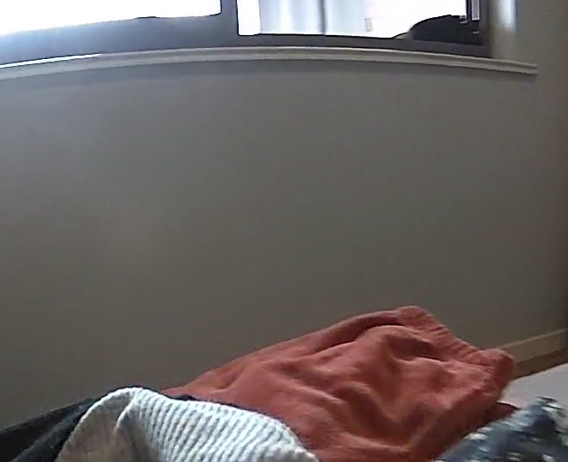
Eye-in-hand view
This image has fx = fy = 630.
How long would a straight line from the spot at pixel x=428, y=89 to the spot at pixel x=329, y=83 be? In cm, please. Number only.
27.4
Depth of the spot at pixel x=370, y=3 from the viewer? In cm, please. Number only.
261.8
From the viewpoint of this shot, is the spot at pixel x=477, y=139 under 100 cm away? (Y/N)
N
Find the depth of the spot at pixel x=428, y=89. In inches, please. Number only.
60.3
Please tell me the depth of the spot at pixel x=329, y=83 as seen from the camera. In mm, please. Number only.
1417
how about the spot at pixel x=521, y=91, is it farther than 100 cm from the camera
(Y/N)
Y
